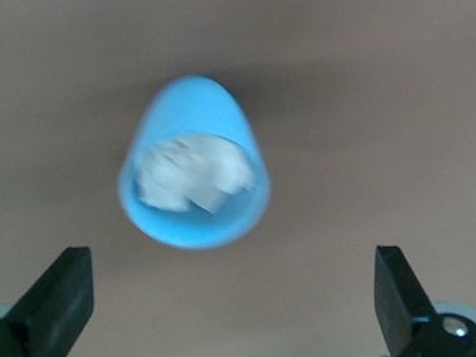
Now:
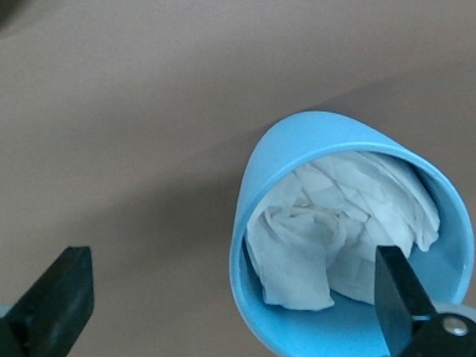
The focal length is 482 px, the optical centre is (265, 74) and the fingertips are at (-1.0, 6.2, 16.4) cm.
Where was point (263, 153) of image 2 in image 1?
[155, 114]
